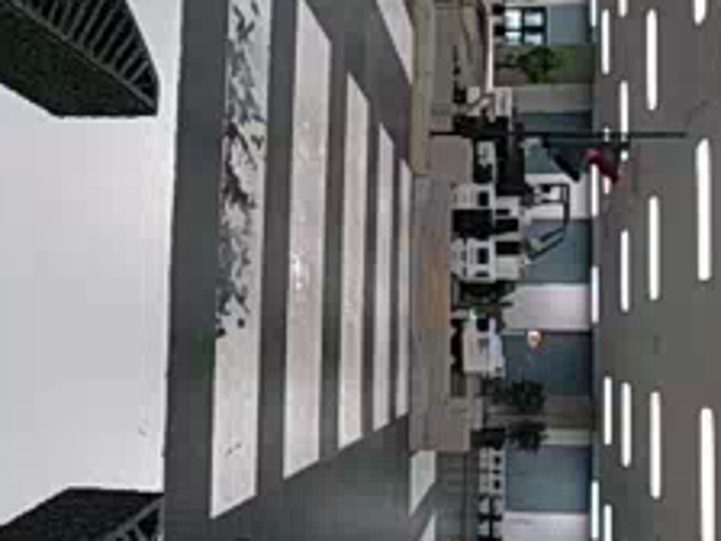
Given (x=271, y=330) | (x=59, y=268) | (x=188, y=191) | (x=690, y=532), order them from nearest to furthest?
(x=59, y=268) < (x=188, y=191) < (x=271, y=330) < (x=690, y=532)

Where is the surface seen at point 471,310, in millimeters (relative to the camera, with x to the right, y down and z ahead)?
(1451, 526, 8973)

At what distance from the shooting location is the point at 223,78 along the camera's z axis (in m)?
2.517

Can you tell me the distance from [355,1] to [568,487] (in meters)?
10.189

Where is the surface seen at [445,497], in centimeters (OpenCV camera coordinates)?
(114.5, 303.0, 913.6)

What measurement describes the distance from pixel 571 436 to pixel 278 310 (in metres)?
10.382

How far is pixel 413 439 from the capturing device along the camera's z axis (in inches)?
252.99

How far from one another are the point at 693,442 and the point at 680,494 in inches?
28.70

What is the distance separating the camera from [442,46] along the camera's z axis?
7.341 metres

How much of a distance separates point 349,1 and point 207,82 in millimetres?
2149

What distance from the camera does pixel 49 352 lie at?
1.494ft

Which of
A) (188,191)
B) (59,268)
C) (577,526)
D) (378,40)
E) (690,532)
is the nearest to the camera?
(59,268)

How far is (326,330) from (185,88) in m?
1.783

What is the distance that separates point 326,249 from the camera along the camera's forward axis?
376.5 centimetres

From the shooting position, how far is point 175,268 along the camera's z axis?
2.171 metres

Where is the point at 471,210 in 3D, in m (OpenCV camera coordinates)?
(1.447, -0.763, 8.988)

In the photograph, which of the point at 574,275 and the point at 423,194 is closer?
the point at 423,194

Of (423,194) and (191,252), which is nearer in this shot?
(191,252)

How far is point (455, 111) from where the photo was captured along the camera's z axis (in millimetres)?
6677

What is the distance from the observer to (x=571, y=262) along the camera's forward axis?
1233.2cm

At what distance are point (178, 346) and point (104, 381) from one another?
67.61 inches

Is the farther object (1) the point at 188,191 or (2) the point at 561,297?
(2) the point at 561,297

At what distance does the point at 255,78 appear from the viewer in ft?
9.201
